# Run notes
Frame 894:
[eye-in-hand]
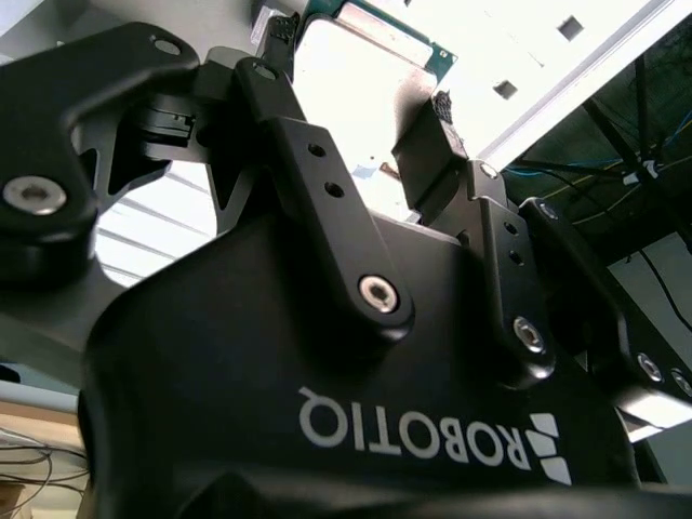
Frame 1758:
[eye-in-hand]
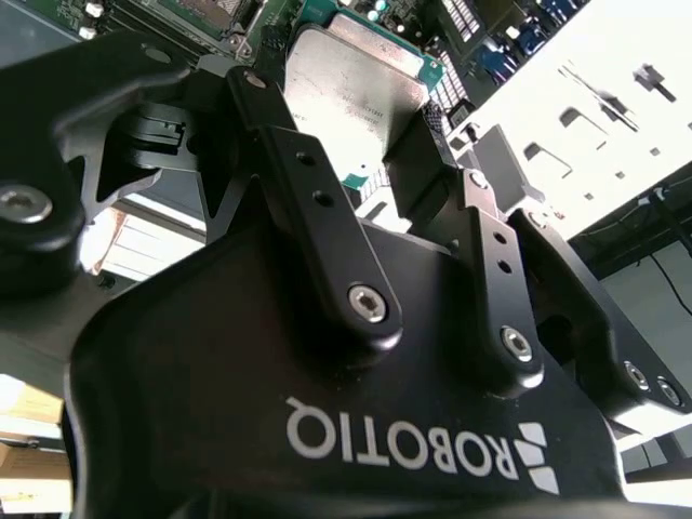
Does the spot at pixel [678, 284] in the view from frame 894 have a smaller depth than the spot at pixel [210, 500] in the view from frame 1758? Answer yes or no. no
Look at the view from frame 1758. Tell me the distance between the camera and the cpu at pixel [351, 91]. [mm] 153 mm
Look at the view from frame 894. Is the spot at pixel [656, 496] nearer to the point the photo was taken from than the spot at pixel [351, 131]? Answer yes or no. yes
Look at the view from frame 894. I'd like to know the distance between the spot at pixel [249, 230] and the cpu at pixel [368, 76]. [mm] 86 mm
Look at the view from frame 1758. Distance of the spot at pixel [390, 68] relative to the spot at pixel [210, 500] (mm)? 141 mm
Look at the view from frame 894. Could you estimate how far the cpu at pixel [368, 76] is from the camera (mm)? 143 mm
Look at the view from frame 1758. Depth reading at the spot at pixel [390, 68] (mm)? 149 mm
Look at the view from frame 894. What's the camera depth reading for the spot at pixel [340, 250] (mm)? 75 mm
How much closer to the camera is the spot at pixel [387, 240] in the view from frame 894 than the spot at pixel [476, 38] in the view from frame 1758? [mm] 166 mm
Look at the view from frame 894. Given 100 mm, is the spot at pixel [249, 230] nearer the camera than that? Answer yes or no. yes
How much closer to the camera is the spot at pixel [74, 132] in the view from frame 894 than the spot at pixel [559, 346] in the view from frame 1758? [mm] 40 mm
